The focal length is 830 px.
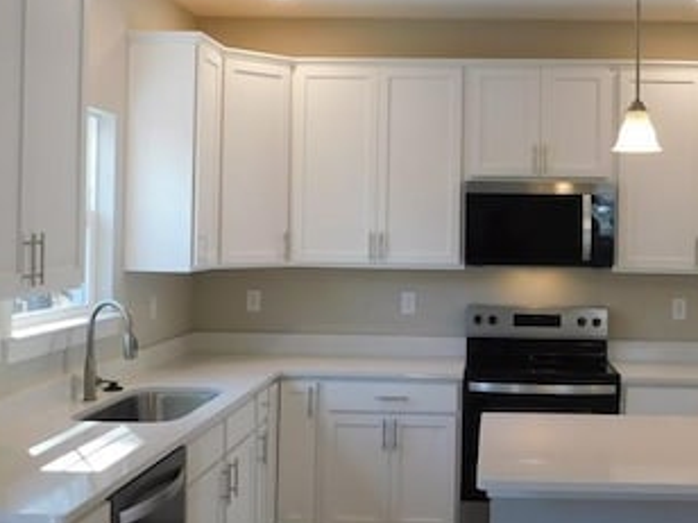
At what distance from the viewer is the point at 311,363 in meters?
4.31

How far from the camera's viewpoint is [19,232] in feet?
8.03

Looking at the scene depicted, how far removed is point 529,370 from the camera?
4.14 meters

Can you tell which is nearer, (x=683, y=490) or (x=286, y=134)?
(x=683, y=490)

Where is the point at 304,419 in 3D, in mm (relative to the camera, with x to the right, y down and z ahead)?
(-193, 748, 4074)

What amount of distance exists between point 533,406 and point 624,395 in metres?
0.44

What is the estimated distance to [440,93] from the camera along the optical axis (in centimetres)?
415

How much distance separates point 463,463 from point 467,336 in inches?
27.9

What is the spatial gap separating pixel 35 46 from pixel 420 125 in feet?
6.91

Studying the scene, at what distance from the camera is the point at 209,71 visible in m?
3.90

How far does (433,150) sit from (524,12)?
0.86m

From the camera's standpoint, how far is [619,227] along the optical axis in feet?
13.2

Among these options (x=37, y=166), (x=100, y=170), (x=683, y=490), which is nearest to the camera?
(x=683, y=490)

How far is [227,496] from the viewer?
336cm

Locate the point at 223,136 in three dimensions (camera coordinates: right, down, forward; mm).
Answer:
(-585, -600, 4060)

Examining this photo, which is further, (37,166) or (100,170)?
(100,170)

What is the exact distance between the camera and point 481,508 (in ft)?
13.0

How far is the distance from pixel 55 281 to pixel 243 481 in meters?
1.34

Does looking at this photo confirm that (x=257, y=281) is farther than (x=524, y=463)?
Yes

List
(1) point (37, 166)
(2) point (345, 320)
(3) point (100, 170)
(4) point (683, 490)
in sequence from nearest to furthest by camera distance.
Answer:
(4) point (683, 490) → (1) point (37, 166) → (3) point (100, 170) → (2) point (345, 320)

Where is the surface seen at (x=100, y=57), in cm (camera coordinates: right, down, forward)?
(-101, -85, 357)

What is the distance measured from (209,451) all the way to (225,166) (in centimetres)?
146

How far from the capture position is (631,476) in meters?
2.19
